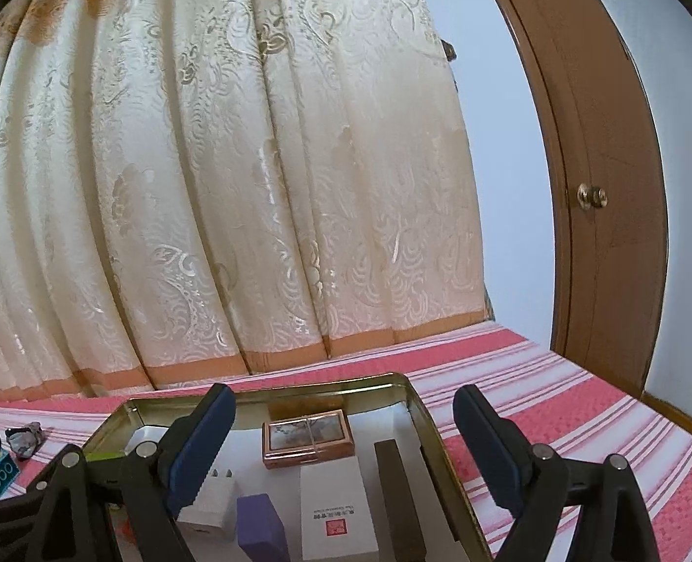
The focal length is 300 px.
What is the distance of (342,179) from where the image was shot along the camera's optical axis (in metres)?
0.337

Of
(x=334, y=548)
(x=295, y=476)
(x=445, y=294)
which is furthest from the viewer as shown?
(x=445, y=294)

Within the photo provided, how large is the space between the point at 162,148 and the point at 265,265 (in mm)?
202

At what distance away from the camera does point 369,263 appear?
1.235ft

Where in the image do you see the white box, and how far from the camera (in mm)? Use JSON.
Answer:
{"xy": [337, 520], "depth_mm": 129}

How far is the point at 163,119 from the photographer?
280 mm

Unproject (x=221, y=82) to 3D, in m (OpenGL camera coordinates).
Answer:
(-0.154, 0.253, -0.295)

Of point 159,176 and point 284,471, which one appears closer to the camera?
point 284,471

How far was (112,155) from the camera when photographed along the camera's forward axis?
28.2 cm

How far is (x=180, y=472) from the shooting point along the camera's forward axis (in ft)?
0.190

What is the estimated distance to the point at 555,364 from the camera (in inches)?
11.38

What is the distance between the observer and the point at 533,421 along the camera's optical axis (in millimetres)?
213

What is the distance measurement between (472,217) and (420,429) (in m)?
0.299

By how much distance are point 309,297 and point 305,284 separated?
0.057 feet

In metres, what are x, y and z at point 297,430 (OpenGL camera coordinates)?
(-0.040, -0.123, -0.225)

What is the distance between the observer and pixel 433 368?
1.134 ft

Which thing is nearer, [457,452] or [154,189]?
[457,452]

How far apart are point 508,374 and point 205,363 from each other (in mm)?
388

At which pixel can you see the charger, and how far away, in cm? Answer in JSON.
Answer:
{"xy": [210, 505], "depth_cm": 14.3}
